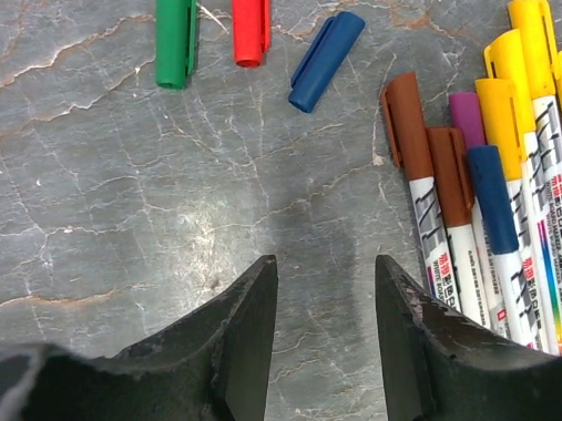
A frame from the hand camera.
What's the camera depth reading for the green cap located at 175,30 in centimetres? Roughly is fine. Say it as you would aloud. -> Sixteen centimetres
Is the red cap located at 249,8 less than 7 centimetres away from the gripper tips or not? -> No
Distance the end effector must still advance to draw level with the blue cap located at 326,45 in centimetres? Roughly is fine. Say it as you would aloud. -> Eight centimetres
